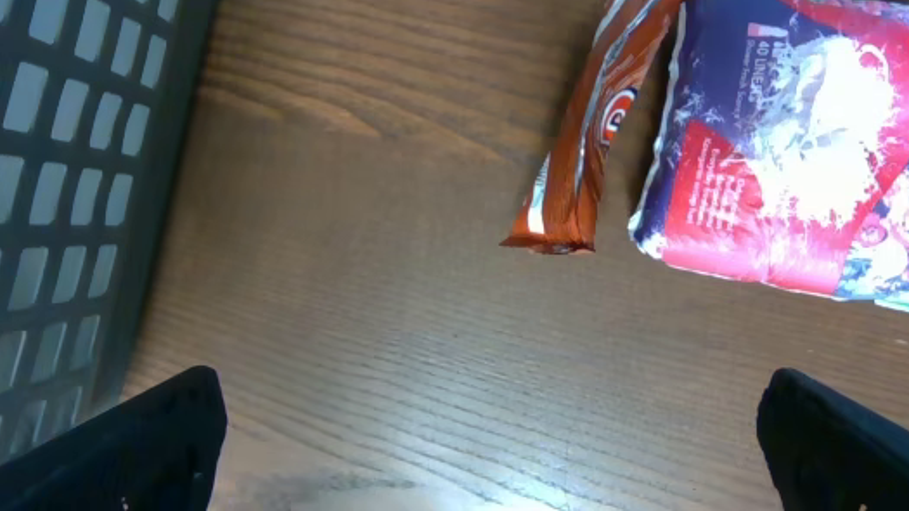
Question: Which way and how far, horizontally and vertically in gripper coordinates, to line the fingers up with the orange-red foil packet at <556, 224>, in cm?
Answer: It's 3 cm right and 6 cm down in the gripper's frame.

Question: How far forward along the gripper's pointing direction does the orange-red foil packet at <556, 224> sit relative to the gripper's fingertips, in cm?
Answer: Close to 16 cm.

